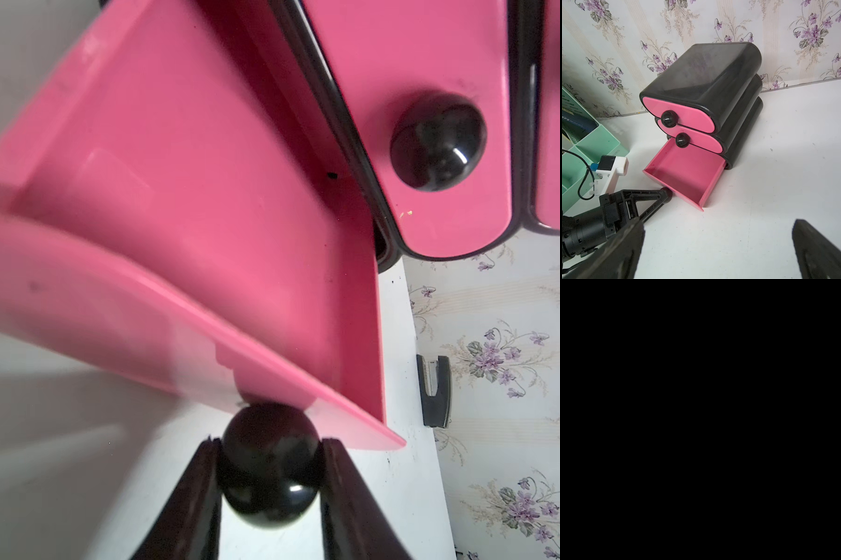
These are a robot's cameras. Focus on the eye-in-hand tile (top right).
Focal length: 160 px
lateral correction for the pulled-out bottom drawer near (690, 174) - left
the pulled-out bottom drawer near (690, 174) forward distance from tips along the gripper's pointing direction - 9.5 inches
